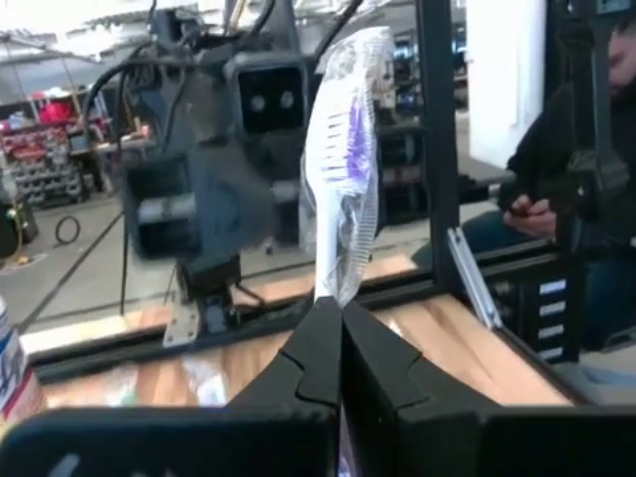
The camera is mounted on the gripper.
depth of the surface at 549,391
45.7 centimeters
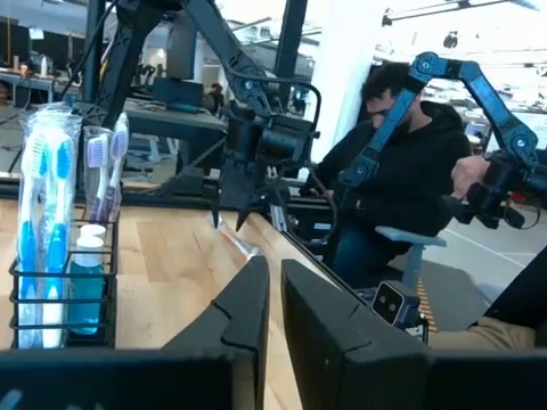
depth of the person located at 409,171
125.8 centimeters
